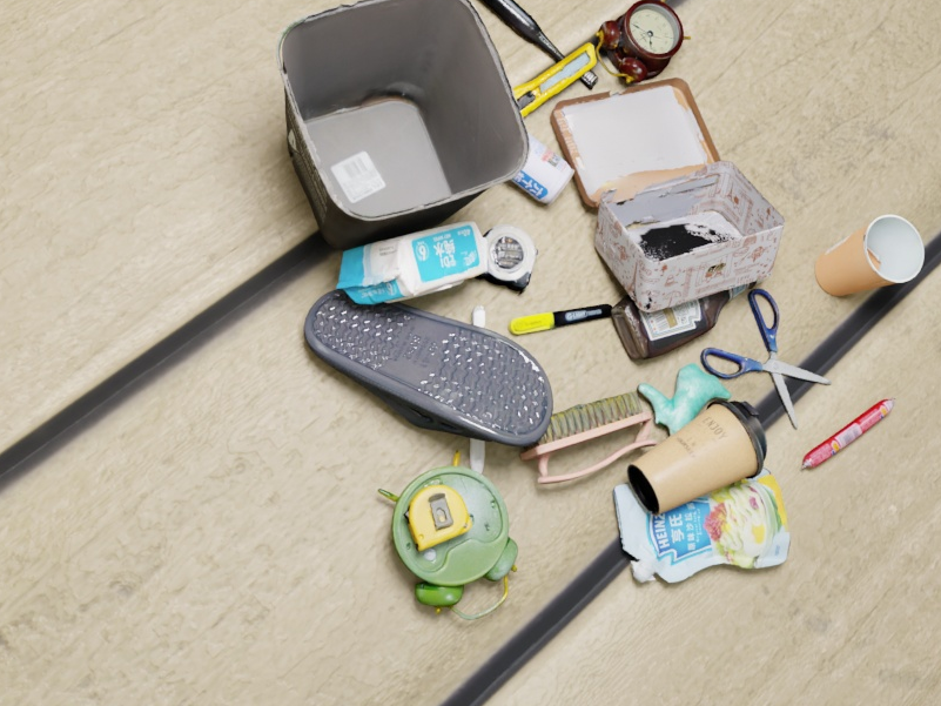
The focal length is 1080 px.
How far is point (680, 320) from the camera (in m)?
1.200
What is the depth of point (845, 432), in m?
1.256
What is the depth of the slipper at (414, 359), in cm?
110.0
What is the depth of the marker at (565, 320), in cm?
118.3
